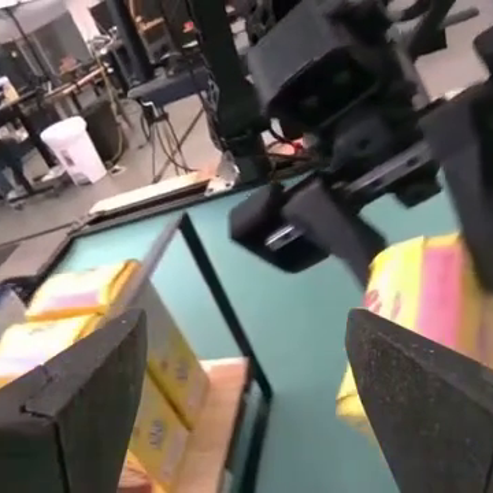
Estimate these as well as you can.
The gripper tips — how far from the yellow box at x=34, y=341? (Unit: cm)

Approx. 17.3 cm

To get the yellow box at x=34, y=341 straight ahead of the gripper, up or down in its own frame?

Down

